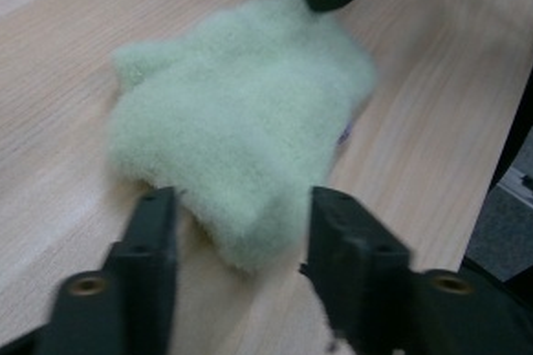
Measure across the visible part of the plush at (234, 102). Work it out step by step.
Physical span ~ 7.1 cm
Edge pixels: (160, 42), (325, 176)
Apparent span = sqrt((325 - 160)**2 + (176 - 42)**2) = 213 px
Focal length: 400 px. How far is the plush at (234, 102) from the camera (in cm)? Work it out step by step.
Distance from the camera = focal length * physical span / apparent span = 400 * 7.1 / 213 = 13.3 cm
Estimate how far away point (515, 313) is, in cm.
6.1
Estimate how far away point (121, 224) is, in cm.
12.2
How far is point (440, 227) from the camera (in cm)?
15.0
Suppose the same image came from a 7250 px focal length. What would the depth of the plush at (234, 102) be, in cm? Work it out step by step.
Distance from the camera = focal length * physical span / apparent span = 7250 * 7.1 / 213 = 241.7 cm
